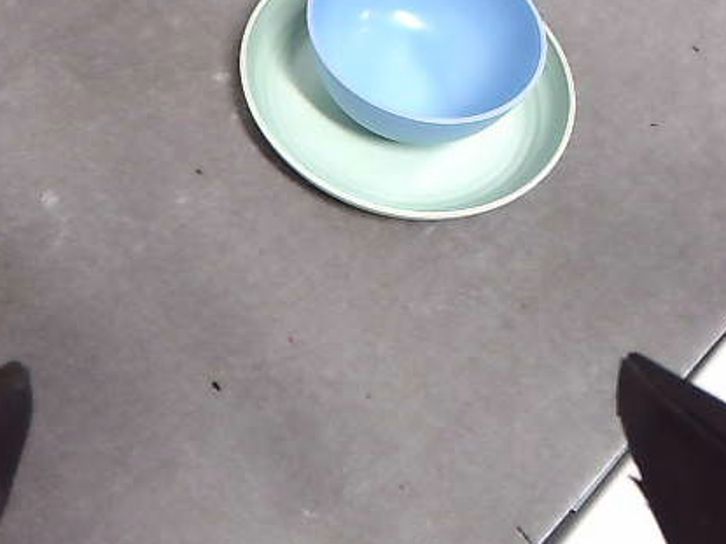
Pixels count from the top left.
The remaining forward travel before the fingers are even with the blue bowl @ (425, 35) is 40 cm.
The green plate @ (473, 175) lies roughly 35 cm from the fingertips.
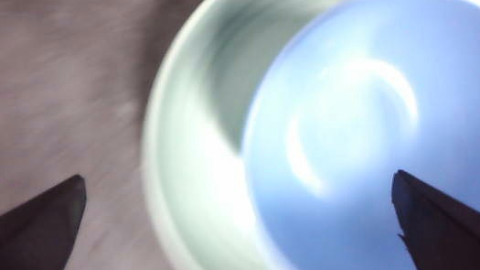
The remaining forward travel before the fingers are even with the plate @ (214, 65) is 8 cm.
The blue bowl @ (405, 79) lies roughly 12 cm from the fingertips.
